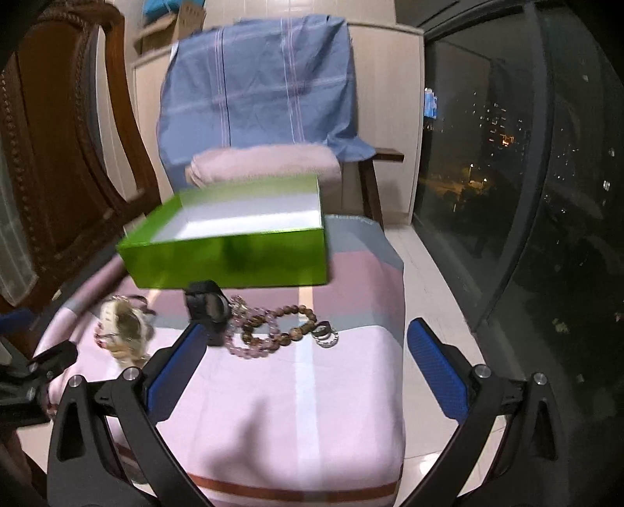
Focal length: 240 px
The point at <368, 377> nearer to the lens than the point at <251, 221>?
a: No b: Yes
=> b
How far away from the viewer does the point at <403, 321> sit?
a: 14.7 cm b: 25.4 cm c: 44.1 cm d: 8.5 cm
=> b
Camera distance of the point at <362, 325>?
a: 103.1 cm b: 223.0 cm c: 47.7 cm d: 22.0 cm
=> d
Can you tell how far the point at <331, 147> is from the camera?
a: 60.0 cm b: 92.5 cm c: 142.7 cm d: 38.9 cm
=> b
